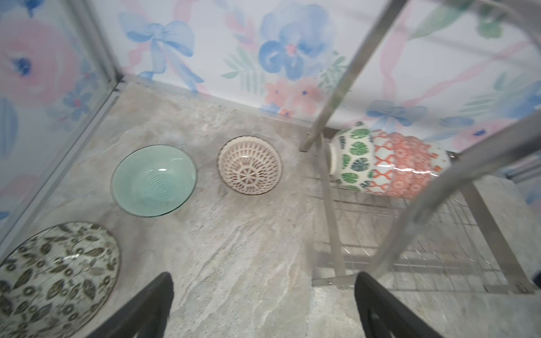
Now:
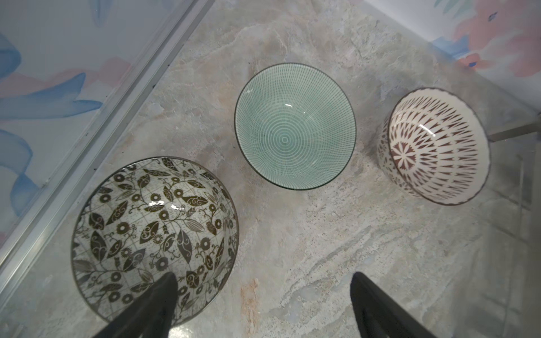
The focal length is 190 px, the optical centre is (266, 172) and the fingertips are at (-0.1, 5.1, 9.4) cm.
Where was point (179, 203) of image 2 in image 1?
[82, 259]
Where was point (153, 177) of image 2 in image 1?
[54, 244]
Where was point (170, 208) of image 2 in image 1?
[74, 265]
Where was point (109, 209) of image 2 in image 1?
[15, 276]
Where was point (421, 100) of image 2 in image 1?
[241, 143]
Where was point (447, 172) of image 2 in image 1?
[271, 177]
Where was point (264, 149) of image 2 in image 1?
[146, 201]
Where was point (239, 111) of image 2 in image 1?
[115, 185]
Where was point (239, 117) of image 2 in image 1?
[116, 186]
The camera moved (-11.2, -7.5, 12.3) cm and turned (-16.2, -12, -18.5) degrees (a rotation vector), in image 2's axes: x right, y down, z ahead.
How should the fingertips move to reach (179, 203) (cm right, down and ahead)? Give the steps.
Match in image 1: (82, 259)
Lens distortion: small, but non-square pixels can throw off triangulation
Depth: about 19.0 cm
Right of the camera: about -8.7 cm
Down from the camera: about 2.9 cm
From the fingertips = (right, down, depth) - fingertips = (-8.7, 2.9, 19.0) - (-0.1, 5.1, 9.4) = (-8.6, -2.2, 9.6) cm
Would closing now pinch that exact spot? no
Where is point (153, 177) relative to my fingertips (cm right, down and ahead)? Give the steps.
Match in image 1: (54, 244)
Lens distortion: small, but non-square pixels can throw off triangulation
Depth: about 16.6 cm
Right of the camera = (x - centre x) * depth / focal length = (153 - 266) * 16.6 / 190 = -9.9 cm
Down from the camera = (y - centre y) * depth / focal length = (177 - 172) * 16.6 / 190 = 0.4 cm
From the fingertips = (right, down, depth) - fingertips = (-9.9, 0.4, 16.6) - (-0.1, 5.1, 9.4) = (-9.8, -4.7, 7.2) cm
Would closing now pinch that exact spot? no
